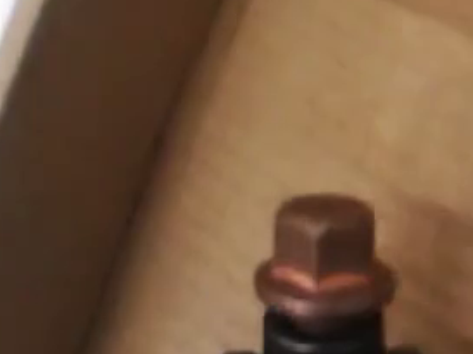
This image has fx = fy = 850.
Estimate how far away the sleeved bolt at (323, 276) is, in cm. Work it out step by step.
Actual size ≈ 1.6 cm
Edge pixels: (301, 196), (337, 326)
Apparent size = √((337 − 301)² + (326 − 196)²) = 135 px
Distance from the camera = focal length × actual size ÷ apparent size = 850 × 1.6 ÷ 135 = 10.1 cm
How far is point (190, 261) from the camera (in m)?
0.157
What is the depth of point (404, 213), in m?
0.148
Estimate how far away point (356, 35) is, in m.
0.156
